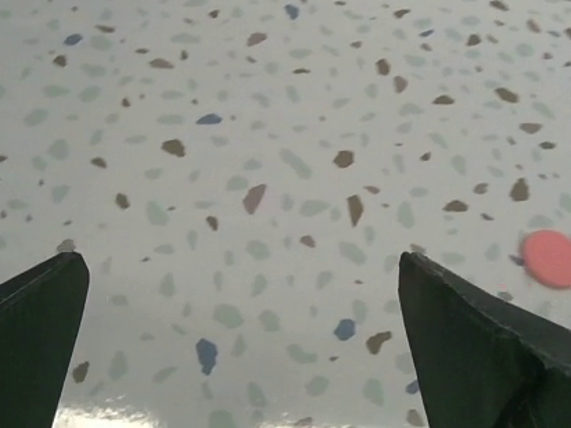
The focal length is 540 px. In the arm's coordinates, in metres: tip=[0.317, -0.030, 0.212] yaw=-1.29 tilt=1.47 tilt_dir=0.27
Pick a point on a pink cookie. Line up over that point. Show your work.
Pink cookie: pixel (552, 258)
Where the gripper would land: (222, 422)
Offset right in the picture ≈ 0.230 m
Offset up in the picture ≈ 0.111 m
Picture right, in the arm's axes = (cos(yaw), sin(yaw)) = (cos(-1.29), sin(-1.29)) = (0.277, -0.961)
Picture up, in the arm's axes = (-sin(yaw), cos(yaw)) = (0.961, 0.277)
Move = offset right × picture right + offset up × picture up = 0.230 × (0.277, -0.961) + 0.111 × (0.961, 0.277) = (0.170, -0.190) m
New position = tip + move = (0.317, -0.030) + (0.170, -0.190) = (0.487, -0.220) m
Length of the move = √(0.170² + (-0.190)²) = 0.255 m
Lined up to begin with (within 0.02 m)? 0.255 ≥ 0.02, so no
